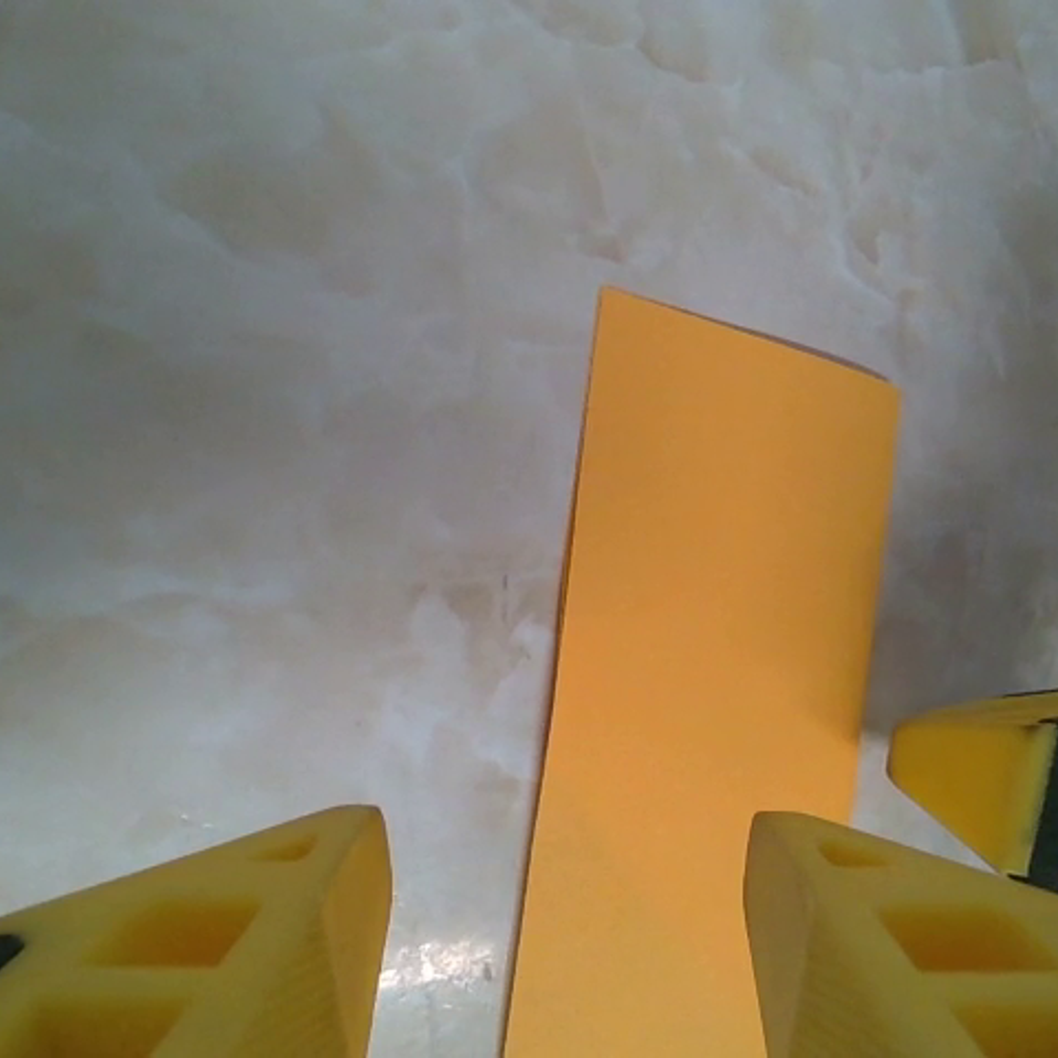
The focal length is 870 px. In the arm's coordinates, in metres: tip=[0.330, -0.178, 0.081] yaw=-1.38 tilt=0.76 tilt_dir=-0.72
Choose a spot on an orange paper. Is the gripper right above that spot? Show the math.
Orange paper: pixel (735, 450)
Where the gripper would land: (328, 730)
Offset right in the image ≈ 0.096 m
Offset up in the image ≈ 0.052 m
Image right, in the arm's axes = (cos(yaw), sin(yaw)) = (cos(-1.38), sin(-1.38)) = (0.190, -0.982)
Image up, in the arm's axes = (-sin(yaw), cos(yaw)) = (0.982, 0.190)
Move = offset right * image right + offset up * image up = 0.096 * (0.190, -0.982) + 0.052 * (0.982, 0.190) = (0.069, -0.084) m
New position = tip + move = (0.330, -0.178) + (0.069, -0.084) = (0.399, -0.262) m
Distance to move = sqrt(0.069^2 + (-0.084)^2) = 0.109 m
Lined up (within 0.02 m)? 0.109 >= 0.02, so no
